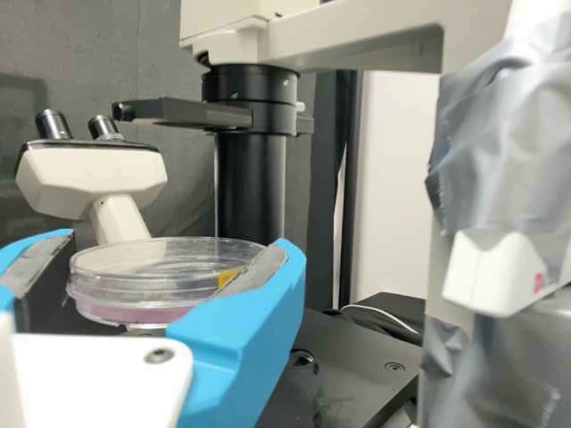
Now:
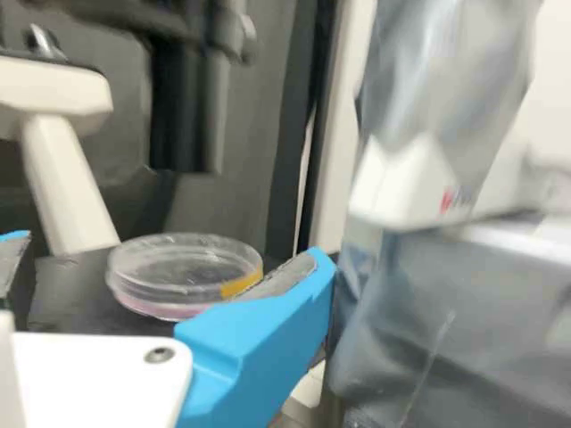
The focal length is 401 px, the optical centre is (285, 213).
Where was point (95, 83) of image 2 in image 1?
[151, 159]
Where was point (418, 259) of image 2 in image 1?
[515, 340]
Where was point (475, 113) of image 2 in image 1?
[557, 203]
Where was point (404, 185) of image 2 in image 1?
[501, 277]
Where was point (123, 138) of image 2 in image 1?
[169, 200]
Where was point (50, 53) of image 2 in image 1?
[112, 139]
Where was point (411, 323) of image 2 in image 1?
[514, 401]
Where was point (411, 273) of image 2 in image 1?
[509, 353]
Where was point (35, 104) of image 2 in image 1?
[103, 186]
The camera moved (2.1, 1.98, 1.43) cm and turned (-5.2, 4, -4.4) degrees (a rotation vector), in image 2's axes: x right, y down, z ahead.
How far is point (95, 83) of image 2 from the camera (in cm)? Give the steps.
Same point in image 1: (151, 159)
Lens distortion: small
Corrected for the turn = (151, 159) rotated by (5.2, -4, 4.4) degrees = (123, 108)
Shift in x = 123 − 95 = 28 px
Pixels from centre = 123 − 285 = -162 px
Depth = (focal length × move right − pixels from centre × move ahead) ÷ shift = (401 × 2.1 − (-162) × 1.43) ÷ 28 = (842.1 − (-231.66)) ÷ 28 = 1073.76 ÷ 28 = 38.3 cm
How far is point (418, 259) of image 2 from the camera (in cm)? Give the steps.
Same point in image 1: (515, 340)
Lens distortion: small
Corrected for the turn = (515, 340) rotated by (5.2, -4, 4.4) degrees = (466, 312)
Shift in y = 312 − 259 = 53 px
Pixels from centre = 312 − 213 = 99 px
Depth = (focal length × move down − pixels from centre × move ahead) ÷ shift = (401 × 1.98 − 99 × 1.43) ÷ 53 = (793.98 − 141.57) ÷ 53 = 652.41 ÷ 53 = 12.3 cm
